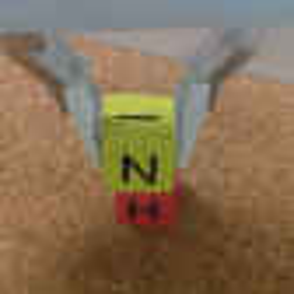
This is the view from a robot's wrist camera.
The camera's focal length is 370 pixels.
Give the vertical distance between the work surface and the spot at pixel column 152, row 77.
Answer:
0.0 inches.
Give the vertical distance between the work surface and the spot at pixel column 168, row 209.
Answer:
0.8 inches.
